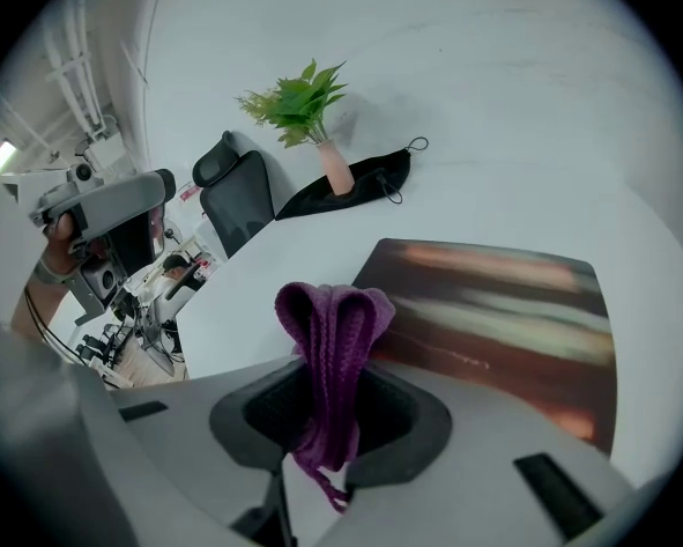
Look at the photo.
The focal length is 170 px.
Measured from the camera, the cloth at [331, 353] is 8.4 cm away.
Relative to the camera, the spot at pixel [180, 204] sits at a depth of 99.4 cm.
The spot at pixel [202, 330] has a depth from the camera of 23.9 cm.
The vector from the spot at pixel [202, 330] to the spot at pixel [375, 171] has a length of 41.0 cm.
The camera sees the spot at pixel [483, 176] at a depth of 24.2 cm.
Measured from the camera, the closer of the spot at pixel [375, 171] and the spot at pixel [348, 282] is the spot at pixel [348, 282].
